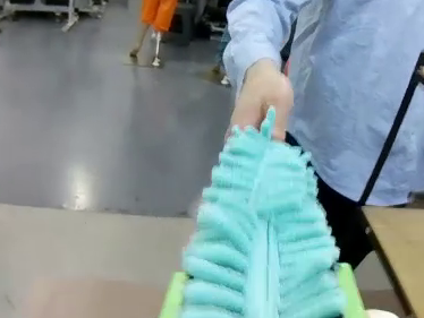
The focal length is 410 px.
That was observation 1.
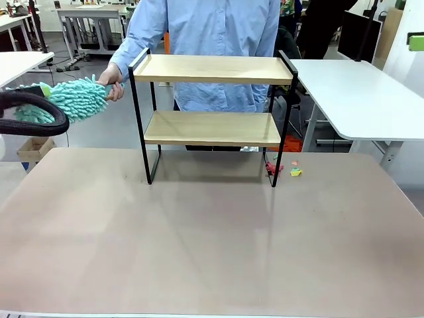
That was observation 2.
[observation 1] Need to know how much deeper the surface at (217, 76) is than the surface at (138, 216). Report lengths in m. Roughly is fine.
Around 1.6 meters, I think.
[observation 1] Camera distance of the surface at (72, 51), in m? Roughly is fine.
The camera is 3.5 meters from the surface at (72, 51).
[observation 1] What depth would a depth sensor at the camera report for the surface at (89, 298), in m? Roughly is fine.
I'd say 0.5 meters.
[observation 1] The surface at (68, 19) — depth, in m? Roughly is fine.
Depth: 4.1 meters.
